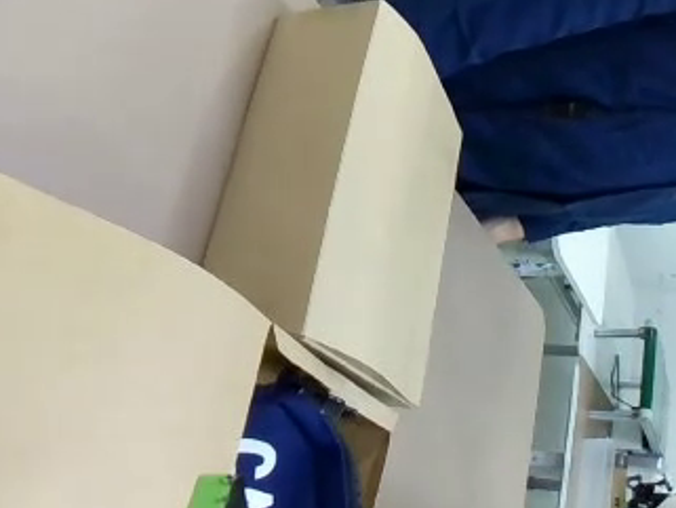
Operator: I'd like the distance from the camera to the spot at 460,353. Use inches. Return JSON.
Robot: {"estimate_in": 35.3}
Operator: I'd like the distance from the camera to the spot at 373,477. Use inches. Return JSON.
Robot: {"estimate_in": 21.9}
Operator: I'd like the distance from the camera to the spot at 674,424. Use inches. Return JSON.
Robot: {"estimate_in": 119.1}
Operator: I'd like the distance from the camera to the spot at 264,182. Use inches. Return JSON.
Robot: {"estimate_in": 18.6}
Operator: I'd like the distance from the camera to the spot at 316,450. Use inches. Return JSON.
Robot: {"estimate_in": 17.0}
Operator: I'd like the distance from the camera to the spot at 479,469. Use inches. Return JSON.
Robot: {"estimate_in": 38.0}
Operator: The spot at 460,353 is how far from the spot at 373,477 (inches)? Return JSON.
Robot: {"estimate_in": 14.3}
